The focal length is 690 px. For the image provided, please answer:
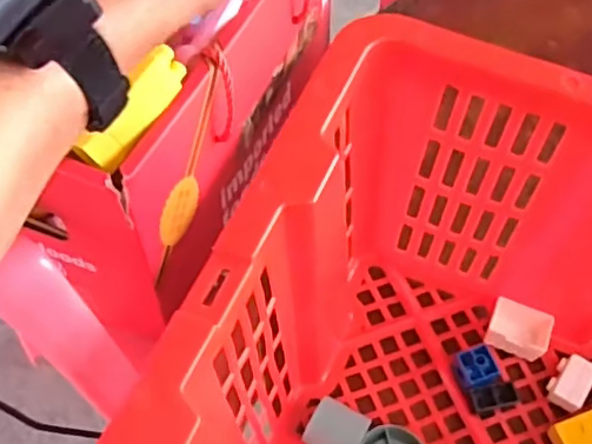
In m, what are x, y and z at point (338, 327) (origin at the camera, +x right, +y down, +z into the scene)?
(0.027, 0.067, 0.429)

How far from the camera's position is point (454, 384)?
40.9cm

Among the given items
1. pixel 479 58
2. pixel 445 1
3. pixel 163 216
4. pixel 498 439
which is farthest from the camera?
pixel 445 1

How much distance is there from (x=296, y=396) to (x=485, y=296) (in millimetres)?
141

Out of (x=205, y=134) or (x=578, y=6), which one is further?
(x=578, y=6)

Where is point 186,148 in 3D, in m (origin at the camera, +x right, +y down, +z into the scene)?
(-0.074, -0.048, 0.479)

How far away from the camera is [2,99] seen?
256 millimetres

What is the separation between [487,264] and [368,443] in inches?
5.31

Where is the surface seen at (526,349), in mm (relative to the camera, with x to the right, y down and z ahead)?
(140, 77, 409)

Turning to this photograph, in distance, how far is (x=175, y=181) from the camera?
18.85 inches

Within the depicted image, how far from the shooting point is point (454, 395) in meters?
0.41

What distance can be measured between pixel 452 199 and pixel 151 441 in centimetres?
23.7

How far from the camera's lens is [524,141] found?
14.17 inches

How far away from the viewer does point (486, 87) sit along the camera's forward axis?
35.1 cm

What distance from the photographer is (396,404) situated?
409 millimetres

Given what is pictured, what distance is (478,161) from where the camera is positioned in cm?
37.9

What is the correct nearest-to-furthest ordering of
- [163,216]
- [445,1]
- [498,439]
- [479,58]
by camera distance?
[479,58] → [498,439] → [163,216] → [445,1]

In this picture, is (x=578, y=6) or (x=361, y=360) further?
(x=578, y=6)

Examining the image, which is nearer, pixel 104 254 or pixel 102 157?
pixel 102 157

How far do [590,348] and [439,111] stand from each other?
18.6 cm

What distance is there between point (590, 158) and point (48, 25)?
0.832 feet

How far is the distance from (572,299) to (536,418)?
0.252 ft

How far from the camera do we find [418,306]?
442 millimetres
